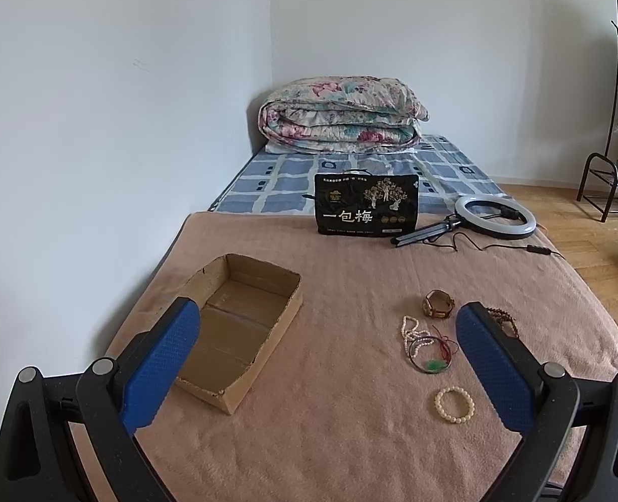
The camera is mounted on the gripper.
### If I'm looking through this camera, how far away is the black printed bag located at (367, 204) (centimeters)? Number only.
69.2

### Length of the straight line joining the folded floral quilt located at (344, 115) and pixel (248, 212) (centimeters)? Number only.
67.9

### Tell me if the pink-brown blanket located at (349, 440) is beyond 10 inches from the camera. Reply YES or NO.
YES

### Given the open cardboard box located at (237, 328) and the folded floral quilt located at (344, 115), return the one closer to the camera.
open cardboard box

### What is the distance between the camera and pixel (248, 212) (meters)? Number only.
0.879

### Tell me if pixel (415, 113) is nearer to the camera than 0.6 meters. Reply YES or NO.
NO

